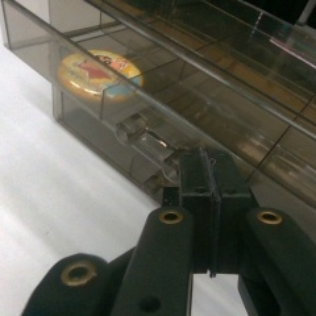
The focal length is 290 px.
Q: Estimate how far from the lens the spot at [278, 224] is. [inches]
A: 2.6 inches
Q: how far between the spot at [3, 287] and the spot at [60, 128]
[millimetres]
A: 120 millimetres
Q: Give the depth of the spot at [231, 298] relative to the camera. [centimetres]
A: 16.5 centimetres
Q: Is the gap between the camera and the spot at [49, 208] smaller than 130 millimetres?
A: no
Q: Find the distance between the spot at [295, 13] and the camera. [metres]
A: 1.361 metres
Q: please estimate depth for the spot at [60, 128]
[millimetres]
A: 229 millimetres
